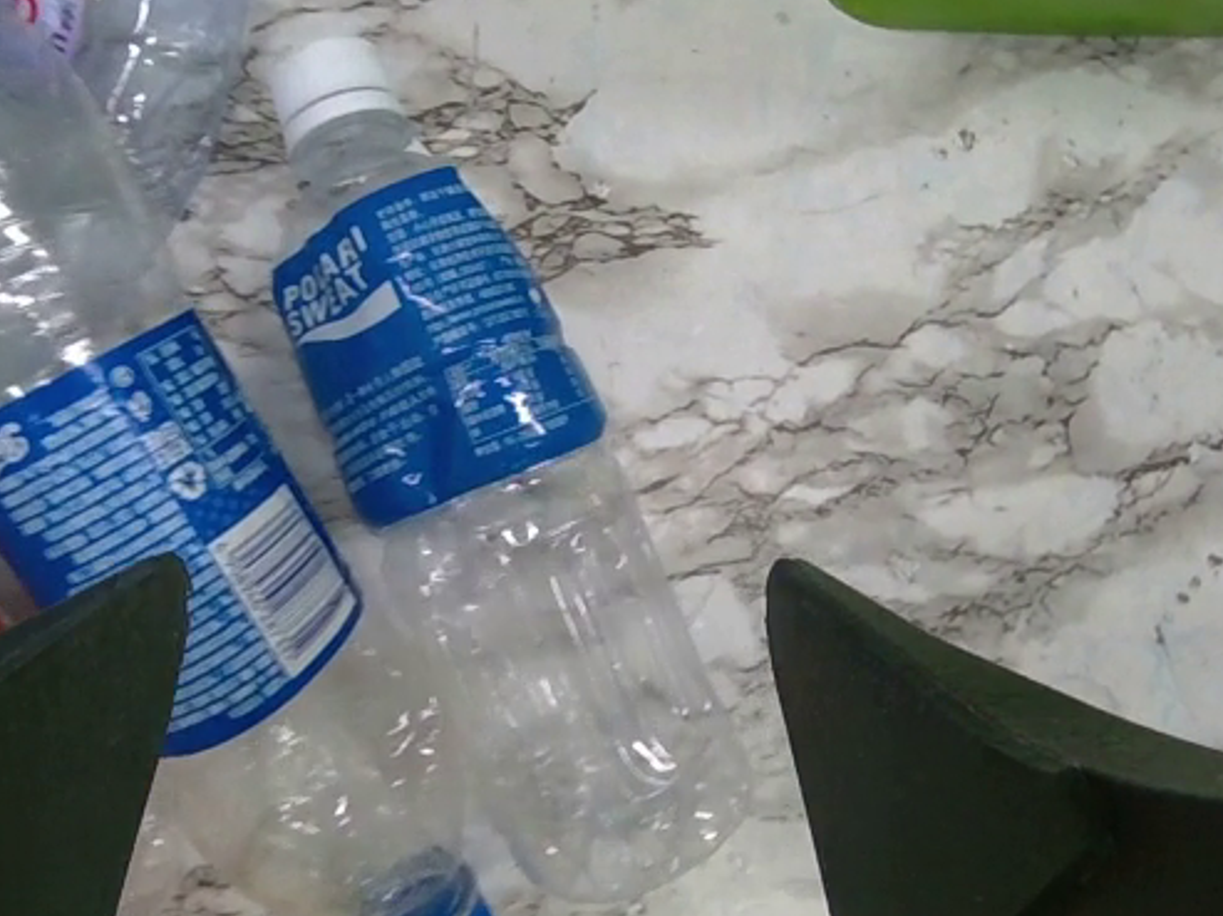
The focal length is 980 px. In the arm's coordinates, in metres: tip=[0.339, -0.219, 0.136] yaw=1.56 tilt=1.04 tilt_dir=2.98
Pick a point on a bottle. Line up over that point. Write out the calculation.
Bottle: pixel (465, 415)
Where the gripper would land: (383, 590)
Gap right in the image ≈ 0.010 m
Gap up in the image ≈ 0.037 m
Image right, in the arm's axes = (cos(yaw), sin(yaw)) = (cos(1.56), sin(1.56)) = (0.011, 1.000)
Image up, in the arm's axes = (-sin(yaw), cos(yaw)) = (-1.000, 0.011)
Move = gap right · image right + gap up · image up = 0.010 · (0.011, 1.000) + 0.037 · (-1.000, 0.011) = (-0.037, 0.010) m
Target = tip + move = (0.339, -0.219) + (-0.037, 0.010) = (0.302, -0.209) m
Distance to move = √((-0.037)² + 0.010²) = 0.038 m
Lined up to begin with (within 0.02 m)? 0.038 ≥ 0.02, so no
